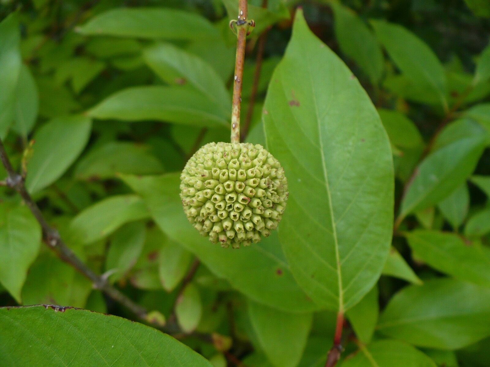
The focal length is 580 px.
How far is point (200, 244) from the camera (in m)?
0.167
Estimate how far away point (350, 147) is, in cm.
15.0
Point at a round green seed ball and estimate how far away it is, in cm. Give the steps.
Pixel: (233, 192)
Edges: (184, 168), (281, 216)
Apparent size = √((281 − 184)² + (216 − 168)²) = 108 px
True size ≈ 2.5 cm
Distance = focal length × true size / apparent size = 580 × 2.5 / 108 = 13.4 cm
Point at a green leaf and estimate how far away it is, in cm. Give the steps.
Pixel: (331, 172)
Edges: (299, 11), (351, 307)
Apparent size = √((351 − 299)² + (307 − 11)²) = 301 px
True size ≈ 7.8 cm
Distance = focal length × true size / apparent size = 580 × 7.8 / 301 = 15.0 cm
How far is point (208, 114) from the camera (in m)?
0.201
